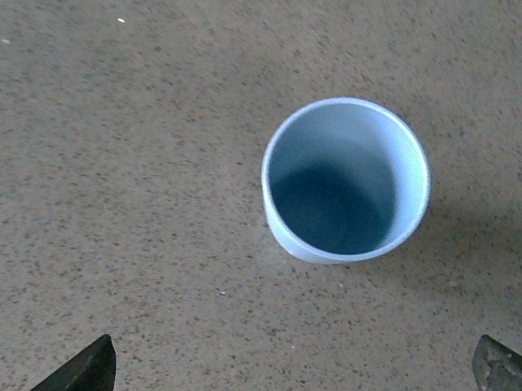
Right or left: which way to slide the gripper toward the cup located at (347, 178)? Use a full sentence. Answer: From the hand's current position, the cup located at (347, 178) is to the right.
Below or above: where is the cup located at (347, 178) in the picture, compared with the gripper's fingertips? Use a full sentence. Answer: The cup located at (347, 178) appears above the gripper's fingertips in the picture.
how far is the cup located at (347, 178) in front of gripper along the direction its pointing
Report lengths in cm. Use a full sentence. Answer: In the pointing direction, the distance still to close between the jaws and the cup located at (347, 178) is 18.7 cm.
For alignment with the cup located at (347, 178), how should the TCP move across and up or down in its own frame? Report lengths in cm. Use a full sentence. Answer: In the tool frame, pointing the fingers straight at the cup located at (347, 178) calls for a shift of 5.4 cm right and 2.3 cm down.
